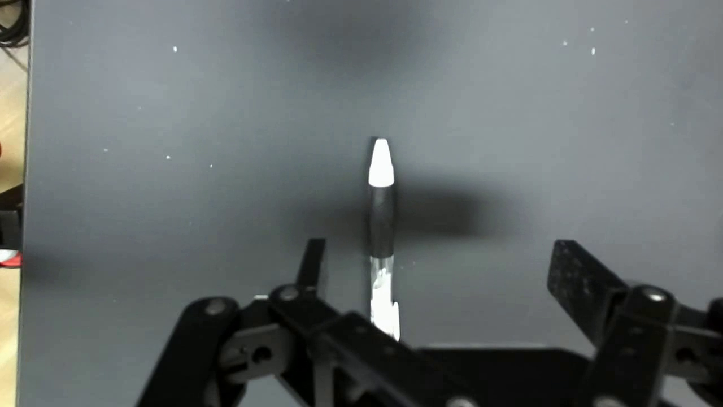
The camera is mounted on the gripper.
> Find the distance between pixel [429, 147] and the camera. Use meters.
around 0.182 meters
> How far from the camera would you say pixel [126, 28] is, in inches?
around 6.2 inches
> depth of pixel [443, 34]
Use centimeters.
around 16.6 centimeters
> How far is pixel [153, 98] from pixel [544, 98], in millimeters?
around 163 millimeters
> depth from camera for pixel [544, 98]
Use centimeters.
around 17.8 centimeters
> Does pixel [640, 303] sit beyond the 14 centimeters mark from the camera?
no
